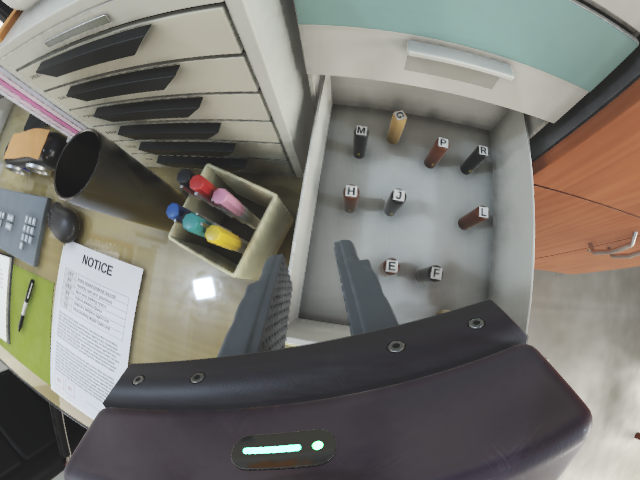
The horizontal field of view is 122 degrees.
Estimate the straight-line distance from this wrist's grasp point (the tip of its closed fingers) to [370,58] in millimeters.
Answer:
180

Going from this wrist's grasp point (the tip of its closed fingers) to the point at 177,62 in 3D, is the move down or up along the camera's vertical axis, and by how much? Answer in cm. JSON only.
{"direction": "up", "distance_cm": 14.5}

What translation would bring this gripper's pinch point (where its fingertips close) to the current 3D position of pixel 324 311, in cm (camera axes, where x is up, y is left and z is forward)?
(-7.1, -1.0, 17.1)

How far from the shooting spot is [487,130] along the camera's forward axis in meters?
0.379

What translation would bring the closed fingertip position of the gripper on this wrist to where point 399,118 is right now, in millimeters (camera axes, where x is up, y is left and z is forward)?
(159, -98, 140)

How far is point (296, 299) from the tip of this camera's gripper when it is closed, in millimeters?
150

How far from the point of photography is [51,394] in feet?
1.229

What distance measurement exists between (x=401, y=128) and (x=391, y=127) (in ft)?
0.043

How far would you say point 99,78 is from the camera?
0.608 feet

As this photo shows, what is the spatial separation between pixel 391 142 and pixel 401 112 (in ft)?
0.187

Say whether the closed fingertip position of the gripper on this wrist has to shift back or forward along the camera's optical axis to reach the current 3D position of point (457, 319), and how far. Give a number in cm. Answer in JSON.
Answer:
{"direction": "back", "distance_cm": 11.7}

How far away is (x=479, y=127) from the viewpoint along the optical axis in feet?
1.238

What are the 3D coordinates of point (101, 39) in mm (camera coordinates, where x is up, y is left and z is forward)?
(140, 153, 137)

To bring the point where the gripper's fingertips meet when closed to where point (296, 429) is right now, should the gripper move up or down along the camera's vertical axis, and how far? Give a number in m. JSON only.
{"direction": "down", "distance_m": 0.019}

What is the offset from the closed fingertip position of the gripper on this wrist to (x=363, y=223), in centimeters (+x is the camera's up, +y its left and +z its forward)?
(3.6, -5.9, 18.5)

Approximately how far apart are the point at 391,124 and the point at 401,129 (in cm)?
1.4

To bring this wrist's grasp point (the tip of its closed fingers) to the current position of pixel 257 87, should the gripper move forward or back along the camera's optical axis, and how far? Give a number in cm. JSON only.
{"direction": "forward", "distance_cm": 2.3}

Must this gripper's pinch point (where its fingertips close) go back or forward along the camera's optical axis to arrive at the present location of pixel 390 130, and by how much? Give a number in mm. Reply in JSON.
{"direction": "forward", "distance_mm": 171}

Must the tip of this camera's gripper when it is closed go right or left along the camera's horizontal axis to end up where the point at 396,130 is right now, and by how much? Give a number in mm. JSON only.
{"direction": "right", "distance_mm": 99}

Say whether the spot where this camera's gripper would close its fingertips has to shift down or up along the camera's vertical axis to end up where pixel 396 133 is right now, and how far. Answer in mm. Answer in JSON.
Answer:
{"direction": "up", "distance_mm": 150}
